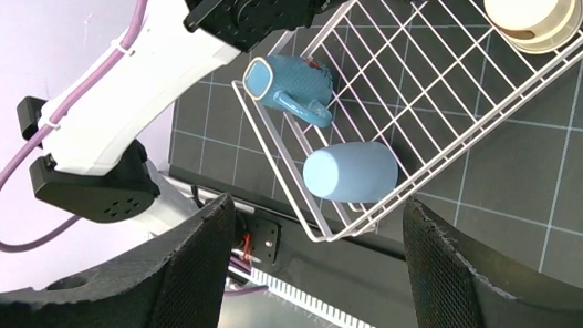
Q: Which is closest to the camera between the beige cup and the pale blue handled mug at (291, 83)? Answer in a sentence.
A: In this photo, of the beige cup and the pale blue handled mug at (291, 83), the one closer to the camera is the beige cup.
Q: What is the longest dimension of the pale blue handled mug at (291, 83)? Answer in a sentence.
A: Tip to tip, the pale blue handled mug at (291, 83) measures about 0.118 meters.
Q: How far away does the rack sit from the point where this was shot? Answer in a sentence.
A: The camera depth at the rack is 0.545 meters.
